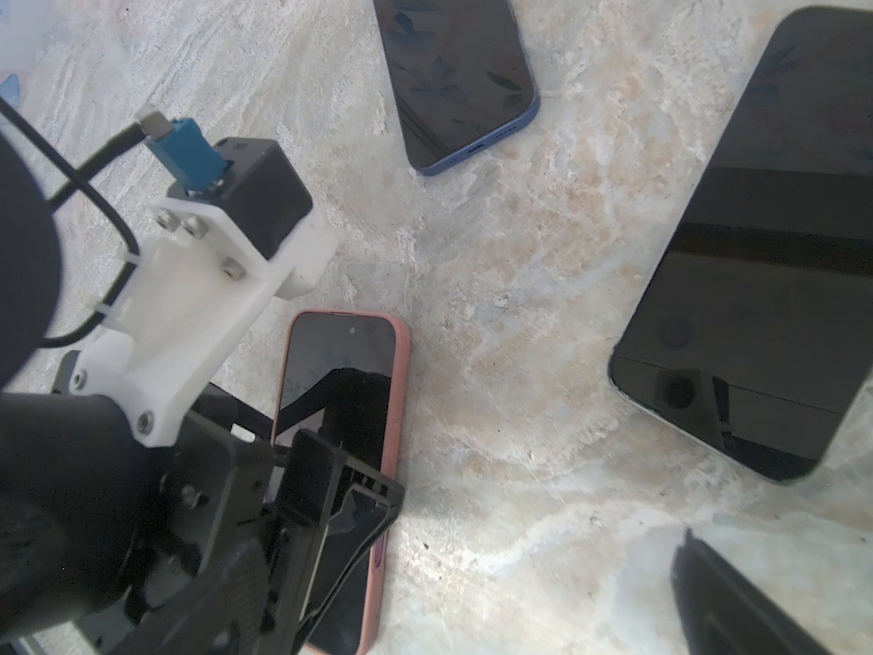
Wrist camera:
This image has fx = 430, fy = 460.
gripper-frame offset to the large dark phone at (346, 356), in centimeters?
left by 6.0 cm, down by 2.7 cm and forward by 12.6 cm
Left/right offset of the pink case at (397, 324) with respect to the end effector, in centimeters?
left by 3.2 cm
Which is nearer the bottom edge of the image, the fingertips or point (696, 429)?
the fingertips
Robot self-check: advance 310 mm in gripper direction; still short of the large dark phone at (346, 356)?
no
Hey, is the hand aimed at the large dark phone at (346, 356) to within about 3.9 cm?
no
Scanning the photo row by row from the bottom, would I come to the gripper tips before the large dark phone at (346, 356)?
yes
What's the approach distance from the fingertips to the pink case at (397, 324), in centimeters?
12.3 cm
